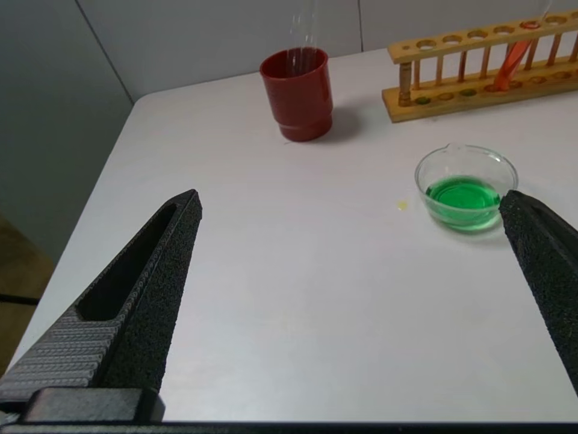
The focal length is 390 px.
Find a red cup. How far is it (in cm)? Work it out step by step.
Location: (300, 94)
Opposite edges: (268, 98), (330, 91)
Apparent size = √((330 - 268)² + (98 - 91)²) = 62 px
Actual size ≈ 7.2 cm
Depth = focal length × actual size / apparent size = 390 × 7.2 / 62 = 45.3 cm
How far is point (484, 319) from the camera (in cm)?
29.8
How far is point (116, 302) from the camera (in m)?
0.082
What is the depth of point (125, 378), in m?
0.076
